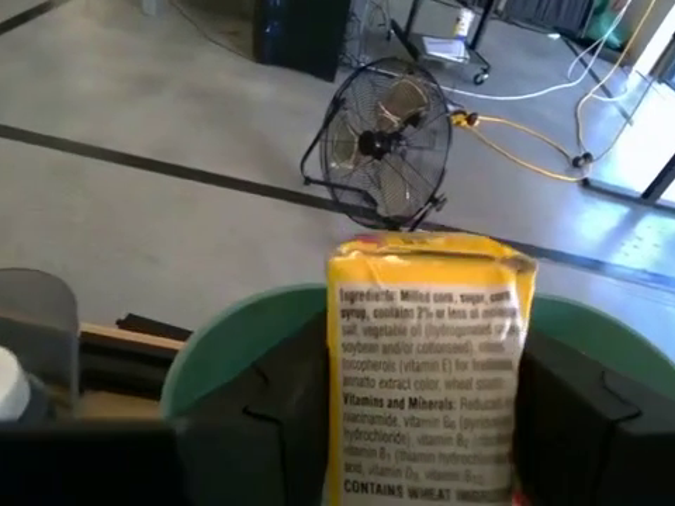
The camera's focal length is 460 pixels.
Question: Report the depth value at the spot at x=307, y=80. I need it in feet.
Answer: about 8.1ft

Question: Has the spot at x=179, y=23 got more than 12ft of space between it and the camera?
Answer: no

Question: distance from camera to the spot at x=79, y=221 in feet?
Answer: about 4.8ft

